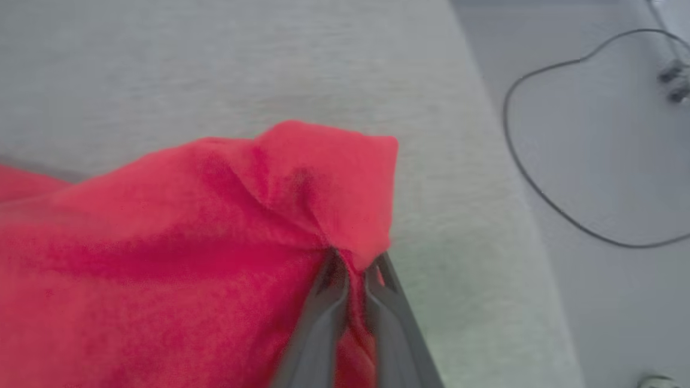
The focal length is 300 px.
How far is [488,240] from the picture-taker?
16.3 centimetres

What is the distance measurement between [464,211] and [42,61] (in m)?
0.26

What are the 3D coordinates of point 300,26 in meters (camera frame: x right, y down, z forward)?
(-0.030, -0.114, 0.199)

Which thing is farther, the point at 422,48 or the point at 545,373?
the point at 422,48

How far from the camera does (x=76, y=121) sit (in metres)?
0.16

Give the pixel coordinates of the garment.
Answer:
(177,251)

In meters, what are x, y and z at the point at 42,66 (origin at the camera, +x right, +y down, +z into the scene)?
(-0.177, -0.075, 0.165)

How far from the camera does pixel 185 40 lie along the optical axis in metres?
0.18

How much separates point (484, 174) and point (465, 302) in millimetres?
75

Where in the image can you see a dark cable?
(553, 205)

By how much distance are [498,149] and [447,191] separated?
1.81 inches

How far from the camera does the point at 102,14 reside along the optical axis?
18.3cm

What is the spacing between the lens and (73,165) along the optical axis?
0.15m

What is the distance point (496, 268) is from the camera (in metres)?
0.16

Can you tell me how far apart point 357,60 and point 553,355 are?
207 mm

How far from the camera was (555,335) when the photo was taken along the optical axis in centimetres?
15.3

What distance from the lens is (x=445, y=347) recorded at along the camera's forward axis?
0.479 ft
